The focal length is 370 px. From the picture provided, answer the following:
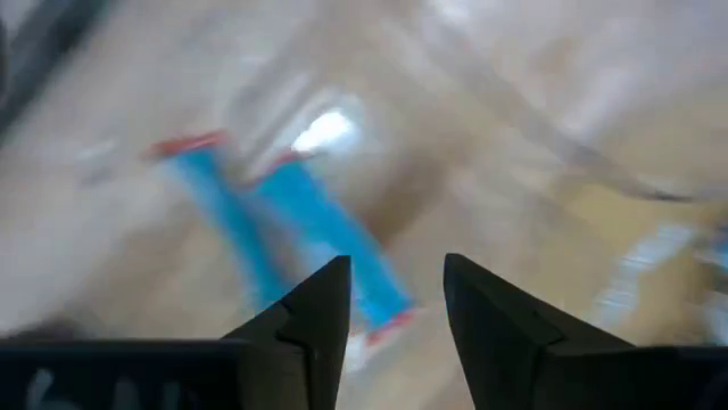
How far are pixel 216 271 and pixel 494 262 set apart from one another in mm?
178

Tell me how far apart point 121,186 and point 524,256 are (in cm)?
25.9

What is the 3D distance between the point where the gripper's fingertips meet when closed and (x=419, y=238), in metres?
0.127

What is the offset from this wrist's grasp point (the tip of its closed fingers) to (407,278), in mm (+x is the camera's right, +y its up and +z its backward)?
(16, -25, -127)

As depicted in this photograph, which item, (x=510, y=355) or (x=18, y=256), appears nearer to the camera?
(x=510, y=355)

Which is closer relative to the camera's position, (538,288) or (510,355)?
(510,355)

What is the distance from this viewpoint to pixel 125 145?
0.227m

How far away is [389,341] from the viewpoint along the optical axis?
0.240 m

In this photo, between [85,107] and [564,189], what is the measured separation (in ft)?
0.990

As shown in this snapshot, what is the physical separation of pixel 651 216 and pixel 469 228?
11.6 centimetres

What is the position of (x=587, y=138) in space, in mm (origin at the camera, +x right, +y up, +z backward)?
(138, 44, -228)

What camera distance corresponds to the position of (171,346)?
36 mm

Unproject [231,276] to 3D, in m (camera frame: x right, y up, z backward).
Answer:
(-0.086, -0.043, -0.235)

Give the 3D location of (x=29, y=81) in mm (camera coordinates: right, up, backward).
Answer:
(-205, 78, -222)

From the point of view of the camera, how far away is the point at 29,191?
0.229m

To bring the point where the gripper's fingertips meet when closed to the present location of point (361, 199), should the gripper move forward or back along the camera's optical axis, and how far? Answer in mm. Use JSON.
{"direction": "forward", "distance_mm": 122}

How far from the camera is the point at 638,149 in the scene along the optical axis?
228 millimetres

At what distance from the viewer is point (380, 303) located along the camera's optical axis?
0.217 metres

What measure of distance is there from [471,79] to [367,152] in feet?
0.254

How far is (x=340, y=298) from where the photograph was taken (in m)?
0.084

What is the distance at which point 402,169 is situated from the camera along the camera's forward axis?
230mm

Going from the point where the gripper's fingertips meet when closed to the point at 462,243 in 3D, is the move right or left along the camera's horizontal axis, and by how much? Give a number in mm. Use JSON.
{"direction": "right", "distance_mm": 51}

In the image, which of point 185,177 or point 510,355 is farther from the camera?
point 185,177

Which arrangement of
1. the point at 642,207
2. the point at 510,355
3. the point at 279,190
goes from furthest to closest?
the point at 642,207, the point at 279,190, the point at 510,355

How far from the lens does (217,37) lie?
0.222 m

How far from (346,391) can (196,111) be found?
0.204 m

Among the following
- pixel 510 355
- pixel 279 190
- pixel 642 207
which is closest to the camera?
pixel 510 355
